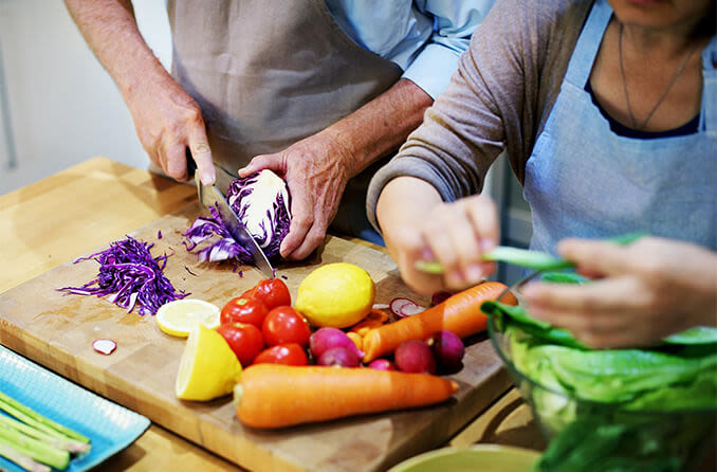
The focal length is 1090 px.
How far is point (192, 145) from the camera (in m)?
1.399
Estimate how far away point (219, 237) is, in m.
1.372
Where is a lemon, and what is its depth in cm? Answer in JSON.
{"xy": [335, 295], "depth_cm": 114.1}
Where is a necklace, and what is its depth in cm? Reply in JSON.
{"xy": [661, 96], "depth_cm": 107.1}
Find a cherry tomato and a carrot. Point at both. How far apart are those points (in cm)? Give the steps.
Cherry tomato: pixel (282, 355), depth ≈ 105.9 cm
Carrot: pixel (329, 394), depth ≈ 101.5 cm
Difference across the image ≈ 5.6 cm
Depth difference = 105.9 - 101.5 = 4.4 cm
Distance = √(difference across the image² + depth difference²) = √(5.6² + 4.4²) = 7.1 cm
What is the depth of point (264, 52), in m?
1.420
